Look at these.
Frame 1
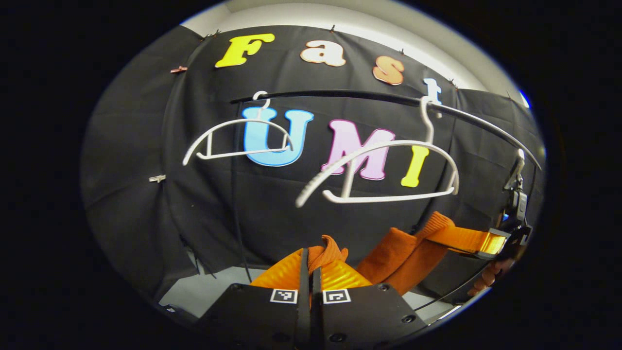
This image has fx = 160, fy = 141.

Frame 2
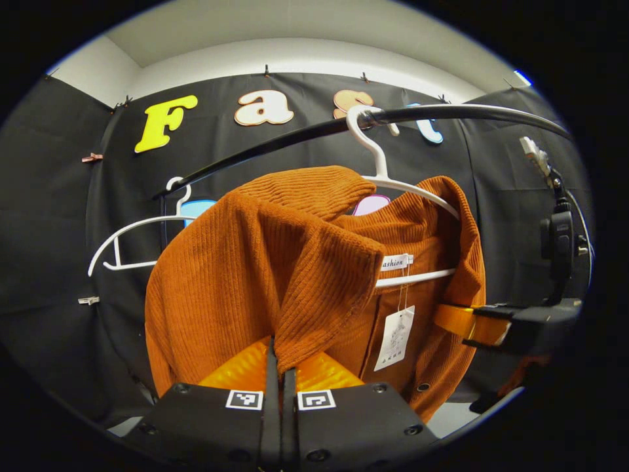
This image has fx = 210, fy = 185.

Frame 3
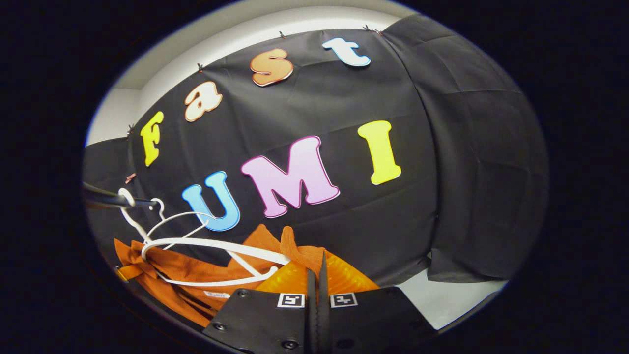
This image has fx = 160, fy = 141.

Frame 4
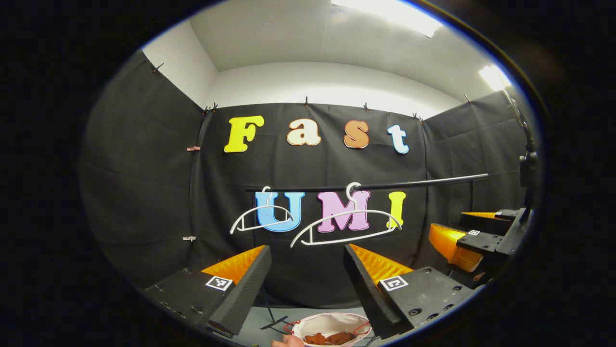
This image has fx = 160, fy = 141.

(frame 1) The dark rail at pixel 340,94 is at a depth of 24.8cm.
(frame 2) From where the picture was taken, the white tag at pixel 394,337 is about 21.7cm away.
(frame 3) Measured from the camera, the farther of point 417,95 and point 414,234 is point 414,234.
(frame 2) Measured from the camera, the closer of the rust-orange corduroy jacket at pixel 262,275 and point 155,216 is the rust-orange corduroy jacket at pixel 262,275.
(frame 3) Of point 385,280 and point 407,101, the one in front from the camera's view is point 407,101.
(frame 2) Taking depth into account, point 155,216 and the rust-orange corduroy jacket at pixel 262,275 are 77.5cm apart.
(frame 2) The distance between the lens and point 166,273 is 11.3cm.
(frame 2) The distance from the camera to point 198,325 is 11.2cm.
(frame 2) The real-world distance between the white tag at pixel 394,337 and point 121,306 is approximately 101.8cm.
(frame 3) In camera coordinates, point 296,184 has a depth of 64.8cm.
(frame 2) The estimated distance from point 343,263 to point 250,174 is 69.5cm.
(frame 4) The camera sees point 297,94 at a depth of 125.2cm.
